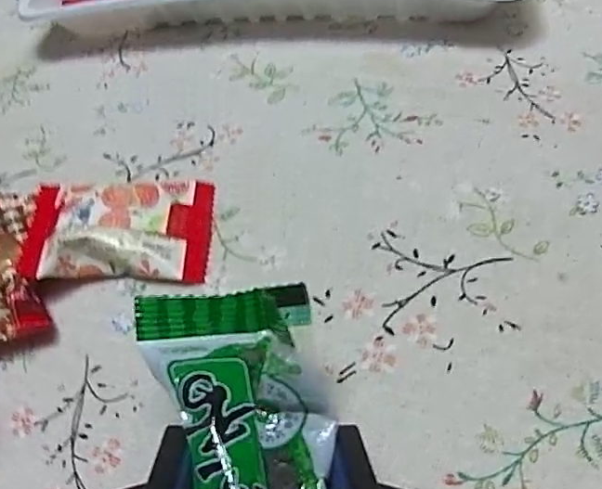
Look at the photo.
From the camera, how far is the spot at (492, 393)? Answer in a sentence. Seen from the camera, the spot at (492, 393) lies at a depth of 154 mm.
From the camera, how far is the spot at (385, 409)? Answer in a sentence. Seen from the camera, the spot at (385, 409) lies at a depth of 157 mm.
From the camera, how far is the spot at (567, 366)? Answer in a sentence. Seen from the camera, the spot at (567, 366) lies at a depth of 155 mm.
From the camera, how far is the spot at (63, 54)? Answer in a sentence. Seen from the camera, the spot at (63, 54) lies at a depth of 299 mm.
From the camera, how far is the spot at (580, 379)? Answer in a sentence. Seen from the camera, the spot at (580, 379) lies at a depth of 151 mm.
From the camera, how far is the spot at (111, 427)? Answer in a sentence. Seen from the camera, the spot at (111, 427) lies at a depth of 165 mm.
